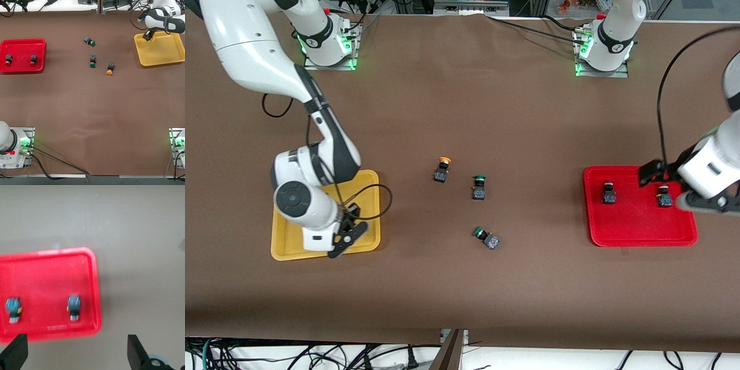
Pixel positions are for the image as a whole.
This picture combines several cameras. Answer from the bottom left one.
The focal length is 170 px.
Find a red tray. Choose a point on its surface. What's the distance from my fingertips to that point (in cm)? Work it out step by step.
Where the fingertips would meet: pixel (78, 338), depth: about 16.4 cm
Red tray: pixel (39, 276), depth: about 50.6 cm
Forward = object depth - fingertip depth = 50.6 - 16.4 = 34.2 cm
Right of the fingertips: about -13.8 cm
Down from the fingertips: about -5.4 cm
Straight-line distance = sqrt(forward^2 + right^2 + down^2) = sqrt(34.2^2 + (-13.8)^2 + (-5.4)^2) = 37.3 cm
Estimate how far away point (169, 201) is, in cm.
48.9
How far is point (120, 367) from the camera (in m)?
0.554
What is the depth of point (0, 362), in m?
0.111
